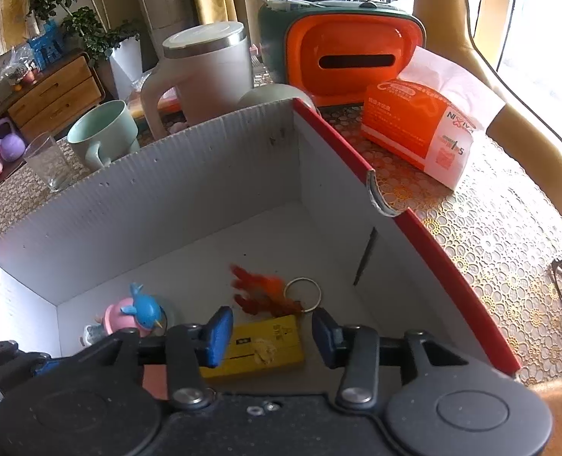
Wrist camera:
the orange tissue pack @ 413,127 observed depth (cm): 24.4
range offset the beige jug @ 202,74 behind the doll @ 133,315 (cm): 7.7
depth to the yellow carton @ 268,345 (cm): 15.7
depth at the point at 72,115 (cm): 113.2
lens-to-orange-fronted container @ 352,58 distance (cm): 27.2
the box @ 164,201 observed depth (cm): 19.4
